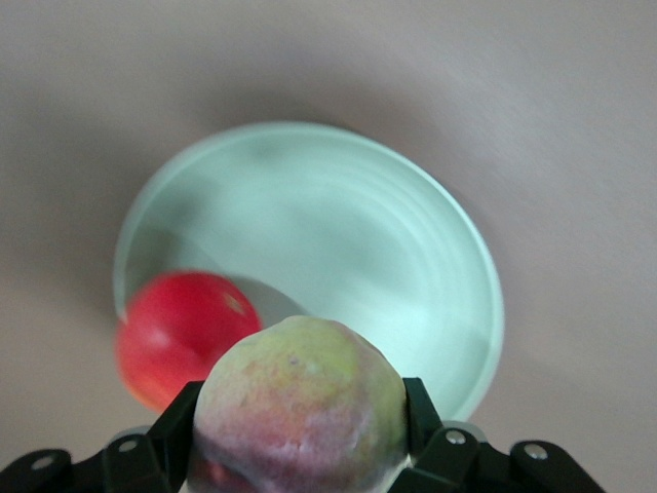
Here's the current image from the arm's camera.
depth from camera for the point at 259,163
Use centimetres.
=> About 21.9 cm from the camera.
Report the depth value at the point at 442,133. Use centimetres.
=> Roughly 21.0 cm from the viewpoint.
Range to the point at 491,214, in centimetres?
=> Somewhere near 22.0 cm.
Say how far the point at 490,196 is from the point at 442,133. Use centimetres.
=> Roughly 4.4 cm.
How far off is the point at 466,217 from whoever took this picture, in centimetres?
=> Around 21.1 cm.
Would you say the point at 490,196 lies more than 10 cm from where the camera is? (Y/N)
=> Y
